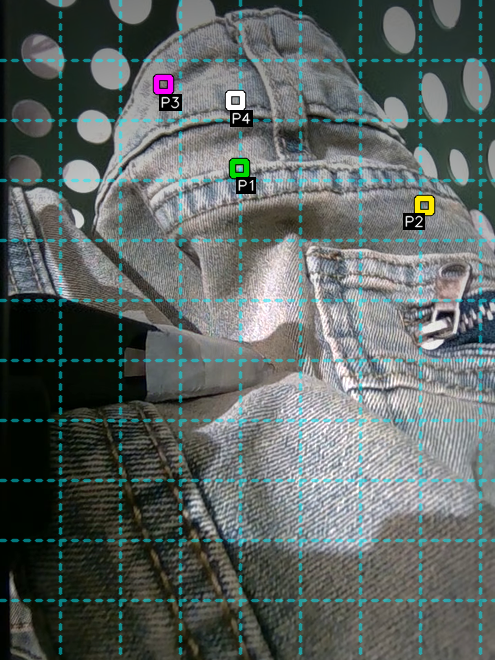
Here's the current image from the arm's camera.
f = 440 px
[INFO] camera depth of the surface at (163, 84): 15.4cm
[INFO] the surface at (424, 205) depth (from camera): 13.6cm
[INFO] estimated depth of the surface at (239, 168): 13.6cm
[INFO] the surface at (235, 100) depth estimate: 14.5cm
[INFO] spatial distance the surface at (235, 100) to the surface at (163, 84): 2.8cm
